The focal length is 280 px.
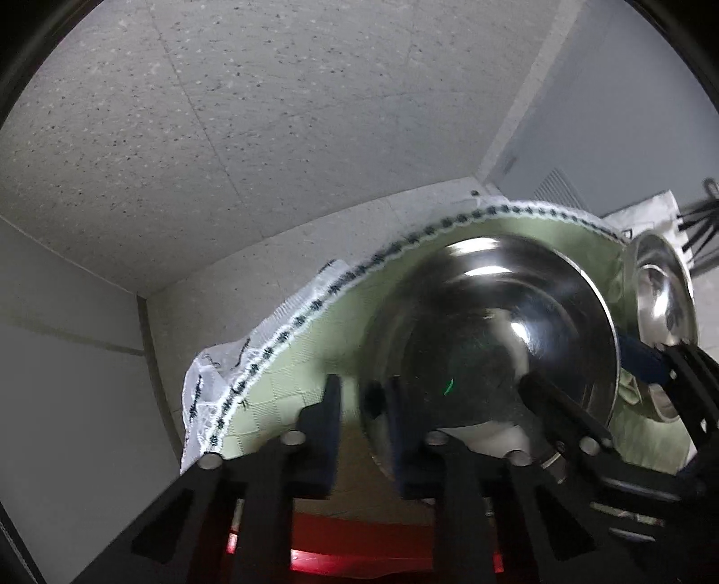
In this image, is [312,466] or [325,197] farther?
[325,197]

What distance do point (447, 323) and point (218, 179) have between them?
2.632ft

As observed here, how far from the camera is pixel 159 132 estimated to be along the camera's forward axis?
0.42 metres

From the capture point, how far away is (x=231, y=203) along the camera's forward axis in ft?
2.63

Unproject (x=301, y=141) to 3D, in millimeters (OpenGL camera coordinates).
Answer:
(-173, 484, -699)

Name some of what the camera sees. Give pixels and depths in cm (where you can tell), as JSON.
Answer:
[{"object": "green checked cloth", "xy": [314, 355]}, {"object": "steel bowl", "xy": [490, 333], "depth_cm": 16.6}]

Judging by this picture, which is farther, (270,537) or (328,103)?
(328,103)

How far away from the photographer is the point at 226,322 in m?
0.96

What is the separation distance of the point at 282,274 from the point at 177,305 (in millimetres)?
482

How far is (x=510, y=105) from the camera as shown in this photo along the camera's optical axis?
723mm

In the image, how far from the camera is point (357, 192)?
3.354 ft

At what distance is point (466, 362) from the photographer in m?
0.16

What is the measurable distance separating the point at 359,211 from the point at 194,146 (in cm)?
68.3

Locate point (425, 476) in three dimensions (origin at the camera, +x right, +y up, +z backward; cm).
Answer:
(1.8, -4.8, -6.7)

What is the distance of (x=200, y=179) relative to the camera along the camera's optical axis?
0.65m

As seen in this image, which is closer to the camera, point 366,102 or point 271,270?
point 366,102

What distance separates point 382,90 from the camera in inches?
24.35

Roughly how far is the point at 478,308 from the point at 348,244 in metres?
0.91
